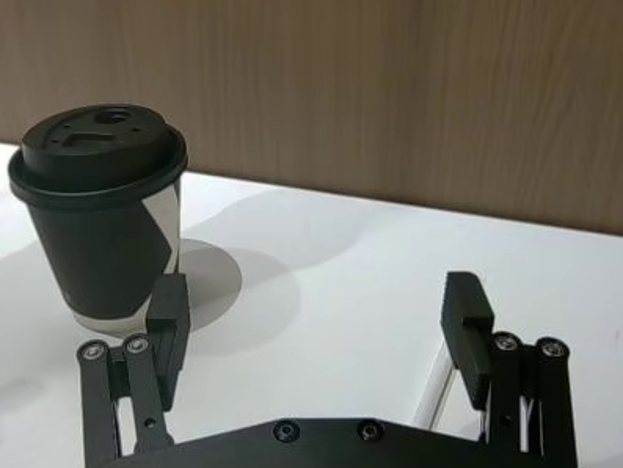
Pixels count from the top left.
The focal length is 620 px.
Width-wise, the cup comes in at 7.3 cm.
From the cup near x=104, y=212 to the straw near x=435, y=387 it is 17.8 cm.
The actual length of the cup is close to 11.9 cm.
